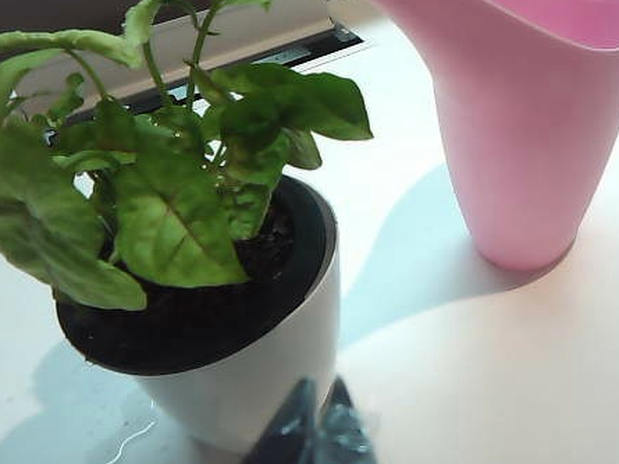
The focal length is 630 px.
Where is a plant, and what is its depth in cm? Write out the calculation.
Position in the image: (184, 180)
Edge pixels: (15, 32), (249, 237)
Apparent size = √((249 − 15)² + (237 − 32)²) = 311 px
True size ≈ 12.2 cm
Distance = focal length × true size / apparent size = 630 × 12.2 / 311 = 24.7 cm
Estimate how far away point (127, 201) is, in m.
0.23
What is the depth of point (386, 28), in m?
0.79
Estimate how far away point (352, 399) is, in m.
0.39
